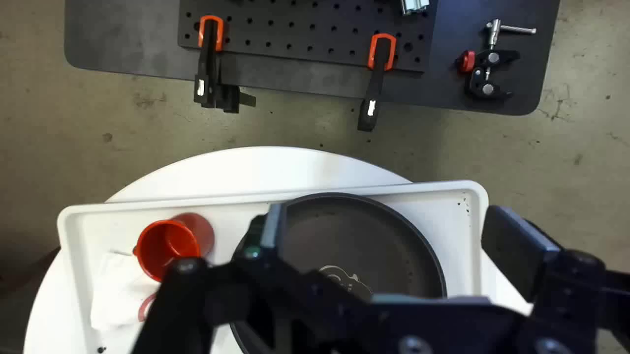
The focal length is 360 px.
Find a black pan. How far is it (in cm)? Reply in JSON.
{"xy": [351, 239], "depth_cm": 55.6}
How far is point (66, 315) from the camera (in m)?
0.623
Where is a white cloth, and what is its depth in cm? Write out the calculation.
Location: (125, 288)
Edges: (120, 325), (131, 255)
Apparent size = √((131 − 120)² + (325 − 255)²) = 71 px
Real size ≈ 10.5 cm
Depth = focal length × real size / apparent size = 360 × 10.5 / 71 = 53.2 cm
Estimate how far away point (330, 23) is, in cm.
44.4
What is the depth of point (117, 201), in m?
0.593
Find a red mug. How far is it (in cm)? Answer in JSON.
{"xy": [178, 237], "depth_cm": 57.4}
